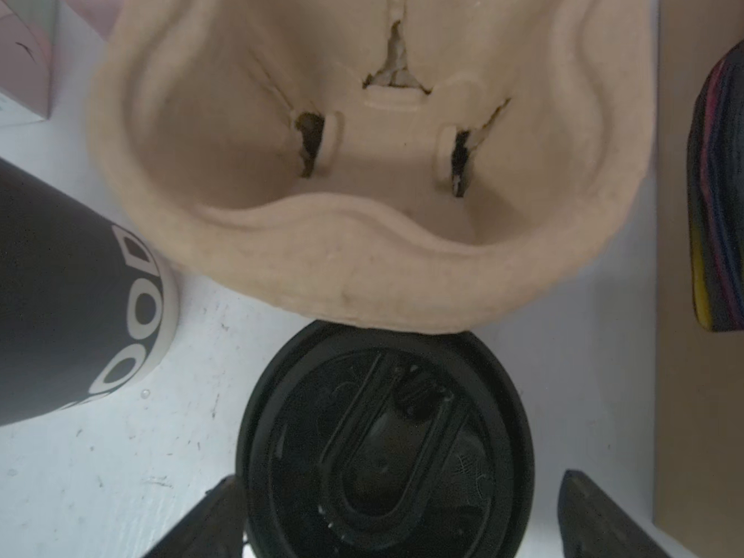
Q1. Should the gripper move down or up in the image if it needs to close in on the tan pulp cup carrier?
A: up B: down
A1. A

Q2. Which is it in the photo: is the black domed lid up or down from the tan pulp cup carrier?
A: up B: down
A2. B

